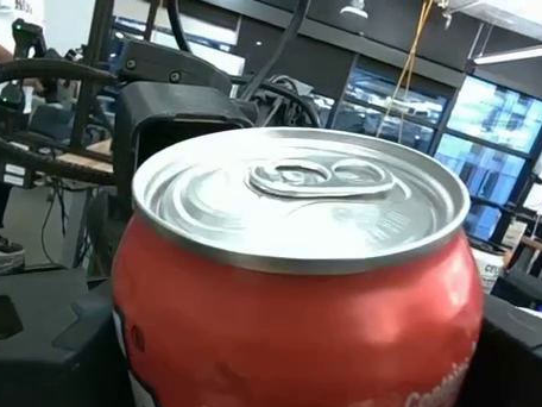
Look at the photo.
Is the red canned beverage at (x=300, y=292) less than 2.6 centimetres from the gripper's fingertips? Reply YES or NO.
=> NO
